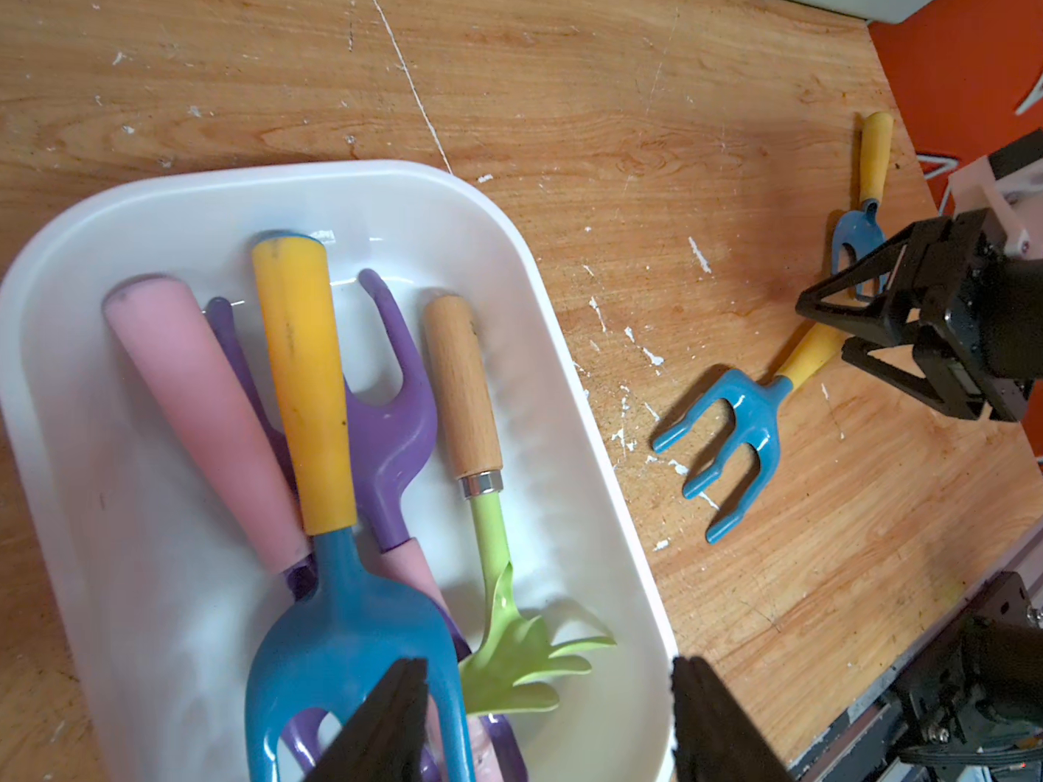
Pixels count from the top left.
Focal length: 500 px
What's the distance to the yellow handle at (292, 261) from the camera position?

It's 17.7 cm away.

